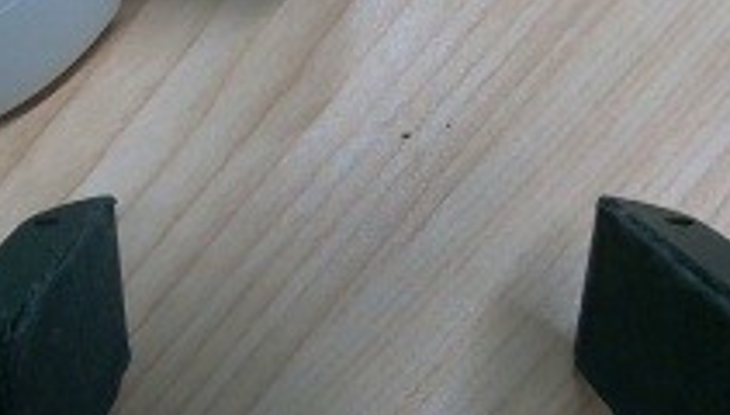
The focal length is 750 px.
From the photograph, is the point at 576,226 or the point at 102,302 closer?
the point at 102,302

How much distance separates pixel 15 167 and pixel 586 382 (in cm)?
9.2

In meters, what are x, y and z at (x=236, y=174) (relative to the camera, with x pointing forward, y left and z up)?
(0.119, 0.020, 0.005)

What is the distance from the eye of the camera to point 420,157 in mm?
123

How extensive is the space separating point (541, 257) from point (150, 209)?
60mm

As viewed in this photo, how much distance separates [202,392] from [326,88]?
0.183ft

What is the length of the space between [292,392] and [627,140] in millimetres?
70

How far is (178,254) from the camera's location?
11.1cm

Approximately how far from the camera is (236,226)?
0.114 meters

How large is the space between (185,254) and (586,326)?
58mm

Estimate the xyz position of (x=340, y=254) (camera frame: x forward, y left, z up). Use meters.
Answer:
(0.113, 0.004, -0.007)

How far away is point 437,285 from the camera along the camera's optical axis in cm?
11.2

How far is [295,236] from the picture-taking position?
11.4cm

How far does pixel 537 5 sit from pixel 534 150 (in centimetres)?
3.2

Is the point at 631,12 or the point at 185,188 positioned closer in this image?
the point at 185,188

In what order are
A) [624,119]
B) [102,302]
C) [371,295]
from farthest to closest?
[624,119], [371,295], [102,302]

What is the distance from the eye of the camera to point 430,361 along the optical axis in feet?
0.346

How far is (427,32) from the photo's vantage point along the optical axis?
0.449ft

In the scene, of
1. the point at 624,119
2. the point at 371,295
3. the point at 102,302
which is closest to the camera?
the point at 102,302

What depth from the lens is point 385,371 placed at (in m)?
0.104

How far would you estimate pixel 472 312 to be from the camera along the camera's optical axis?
11.0 centimetres

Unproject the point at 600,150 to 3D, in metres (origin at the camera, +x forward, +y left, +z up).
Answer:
(0.127, -0.038, 0.009)

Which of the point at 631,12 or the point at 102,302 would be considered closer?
the point at 102,302
